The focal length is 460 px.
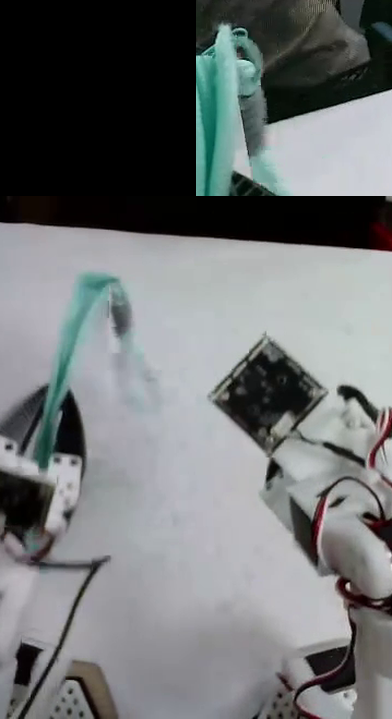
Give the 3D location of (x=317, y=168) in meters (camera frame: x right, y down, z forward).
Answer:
(0.024, 0.074, 0.494)

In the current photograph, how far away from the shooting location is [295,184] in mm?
478

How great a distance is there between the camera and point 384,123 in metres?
0.547

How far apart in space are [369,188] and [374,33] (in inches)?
20.55

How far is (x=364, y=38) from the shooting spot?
935 millimetres

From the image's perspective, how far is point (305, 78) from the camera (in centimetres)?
87.7

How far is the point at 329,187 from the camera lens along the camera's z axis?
46.2 cm

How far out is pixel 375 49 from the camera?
0.932m

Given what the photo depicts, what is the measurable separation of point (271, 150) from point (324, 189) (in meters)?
0.099

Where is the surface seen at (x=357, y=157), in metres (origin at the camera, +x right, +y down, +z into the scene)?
(0.066, 0.063, 0.497)

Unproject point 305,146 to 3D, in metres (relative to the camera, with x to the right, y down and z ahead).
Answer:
(0.012, 0.056, 0.534)

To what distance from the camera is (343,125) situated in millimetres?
559

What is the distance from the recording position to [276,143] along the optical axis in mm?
551

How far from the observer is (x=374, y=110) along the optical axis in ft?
1.887
